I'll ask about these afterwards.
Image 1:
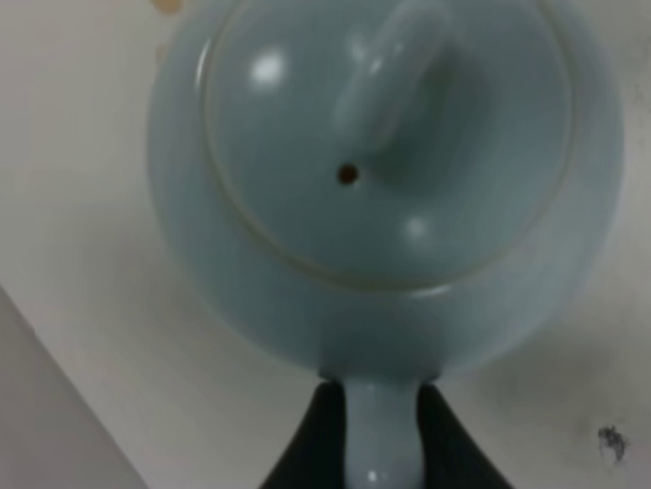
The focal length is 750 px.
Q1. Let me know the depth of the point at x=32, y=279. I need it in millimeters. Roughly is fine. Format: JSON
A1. {"value_mm": 317}

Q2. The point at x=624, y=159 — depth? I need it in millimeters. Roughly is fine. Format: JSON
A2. {"value_mm": 191}

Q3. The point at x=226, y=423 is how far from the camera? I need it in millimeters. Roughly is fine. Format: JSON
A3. {"value_mm": 297}

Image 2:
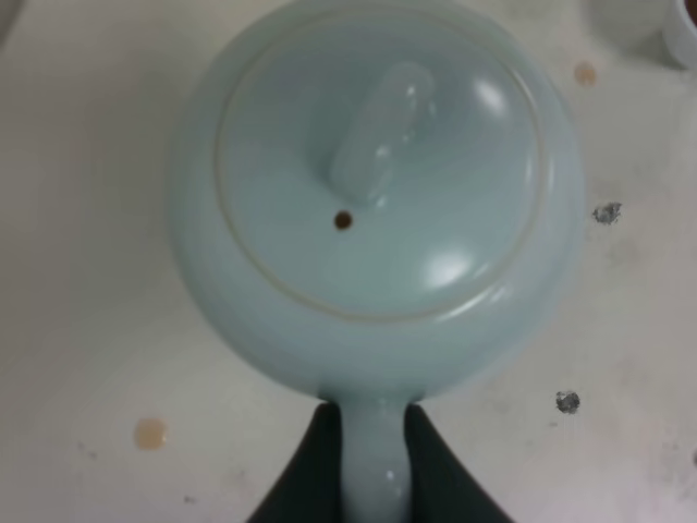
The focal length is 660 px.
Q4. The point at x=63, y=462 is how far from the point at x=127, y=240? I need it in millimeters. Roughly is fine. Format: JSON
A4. {"value_mm": 92}

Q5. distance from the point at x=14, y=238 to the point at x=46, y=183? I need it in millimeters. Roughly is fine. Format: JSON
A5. {"value_mm": 26}

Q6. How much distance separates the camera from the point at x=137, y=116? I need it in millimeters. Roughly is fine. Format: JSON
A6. {"value_mm": 283}

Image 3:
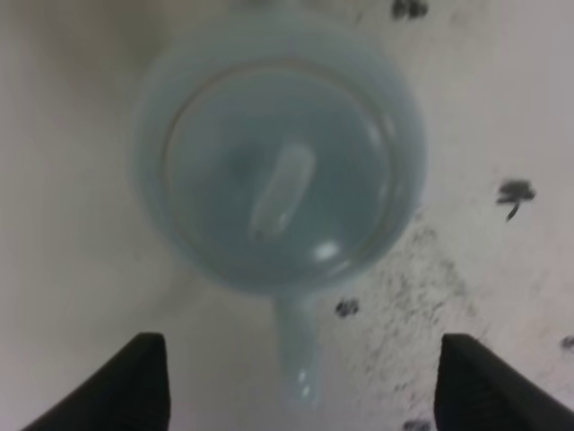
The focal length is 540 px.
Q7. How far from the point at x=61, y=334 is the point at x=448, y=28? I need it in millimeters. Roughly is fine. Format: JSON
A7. {"value_mm": 171}

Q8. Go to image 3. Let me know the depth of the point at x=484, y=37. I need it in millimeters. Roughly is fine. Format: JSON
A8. {"value_mm": 174}

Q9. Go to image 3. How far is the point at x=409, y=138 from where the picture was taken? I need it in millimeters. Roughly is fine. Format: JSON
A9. {"value_mm": 182}

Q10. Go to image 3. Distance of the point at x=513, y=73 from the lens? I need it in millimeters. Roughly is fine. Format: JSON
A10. {"value_mm": 177}

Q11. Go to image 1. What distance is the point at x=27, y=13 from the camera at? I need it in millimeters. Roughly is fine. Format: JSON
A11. {"value_mm": 263}

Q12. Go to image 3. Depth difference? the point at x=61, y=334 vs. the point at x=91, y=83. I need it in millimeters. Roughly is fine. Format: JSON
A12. {"value_mm": 29}

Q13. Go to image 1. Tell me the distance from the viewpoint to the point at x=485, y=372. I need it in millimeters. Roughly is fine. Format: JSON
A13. {"value_mm": 235}

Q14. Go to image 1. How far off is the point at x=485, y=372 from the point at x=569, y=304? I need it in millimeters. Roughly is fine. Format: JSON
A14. {"value_mm": 37}

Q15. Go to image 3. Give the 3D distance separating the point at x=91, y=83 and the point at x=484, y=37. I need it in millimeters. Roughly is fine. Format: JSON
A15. {"value_mm": 125}

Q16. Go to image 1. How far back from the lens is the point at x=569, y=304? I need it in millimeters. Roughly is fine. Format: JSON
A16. {"value_mm": 213}

